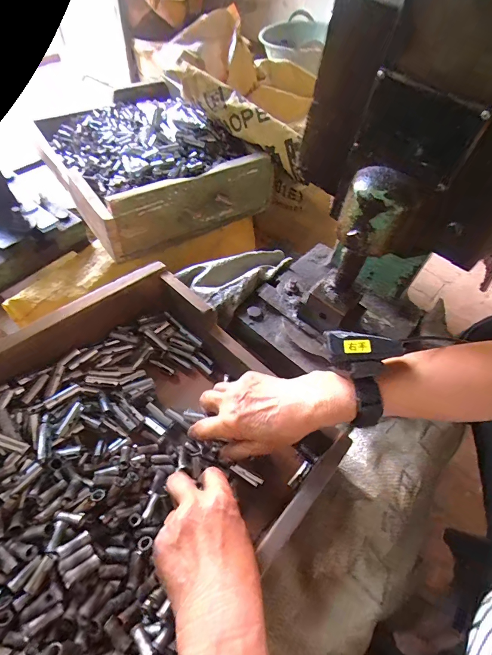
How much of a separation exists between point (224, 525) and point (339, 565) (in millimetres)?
162

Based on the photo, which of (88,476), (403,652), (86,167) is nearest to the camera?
(88,476)

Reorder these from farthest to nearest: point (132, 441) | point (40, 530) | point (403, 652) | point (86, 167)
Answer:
point (86, 167) → point (403, 652) → point (132, 441) → point (40, 530)

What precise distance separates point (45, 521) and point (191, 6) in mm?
1962

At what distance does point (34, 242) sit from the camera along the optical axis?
1.788 ft

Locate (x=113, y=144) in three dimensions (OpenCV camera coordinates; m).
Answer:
(-0.267, -0.370, 0.681)

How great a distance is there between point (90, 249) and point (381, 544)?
0.620 meters

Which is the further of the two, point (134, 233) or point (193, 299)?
point (134, 233)

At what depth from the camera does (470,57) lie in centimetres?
22.3

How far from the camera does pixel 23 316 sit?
503mm

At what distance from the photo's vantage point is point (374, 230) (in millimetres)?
312

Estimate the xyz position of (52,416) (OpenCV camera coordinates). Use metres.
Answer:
(-0.205, 0.094, 0.357)

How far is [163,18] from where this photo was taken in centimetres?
153.6

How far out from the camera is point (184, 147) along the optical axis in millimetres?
608

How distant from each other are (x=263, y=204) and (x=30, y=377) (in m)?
0.516

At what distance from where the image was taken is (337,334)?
32.3 cm

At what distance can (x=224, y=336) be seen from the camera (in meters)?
0.437

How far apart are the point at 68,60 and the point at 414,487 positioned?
7.664 ft

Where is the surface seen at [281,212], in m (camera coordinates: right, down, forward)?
(0.078, -0.253, 0.741)

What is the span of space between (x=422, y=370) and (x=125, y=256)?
48.4 centimetres

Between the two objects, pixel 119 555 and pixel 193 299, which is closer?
pixel 119 555

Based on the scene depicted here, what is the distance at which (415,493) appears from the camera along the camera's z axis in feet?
1.303
